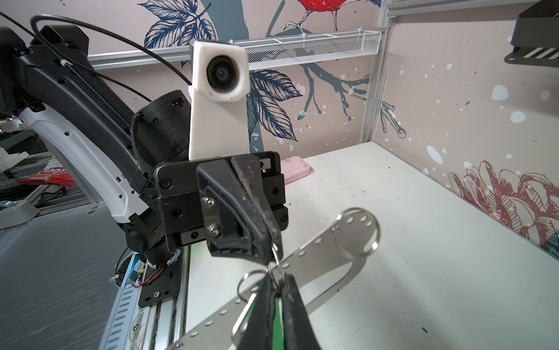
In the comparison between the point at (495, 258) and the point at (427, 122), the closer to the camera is the point at (495, 258).
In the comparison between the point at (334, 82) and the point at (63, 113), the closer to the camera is the point at (63, 113).
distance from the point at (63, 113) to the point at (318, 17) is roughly 26 inches
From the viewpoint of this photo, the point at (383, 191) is 23 inches away.
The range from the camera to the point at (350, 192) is 23 inches.
